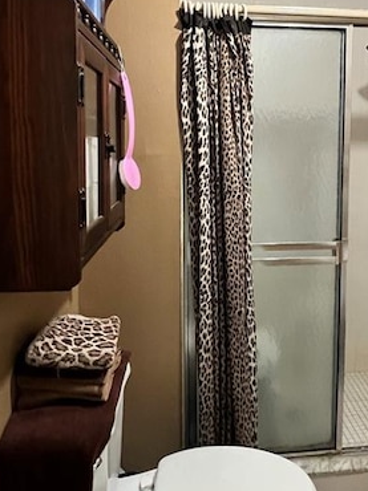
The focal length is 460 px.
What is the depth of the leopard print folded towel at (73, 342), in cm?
112.3
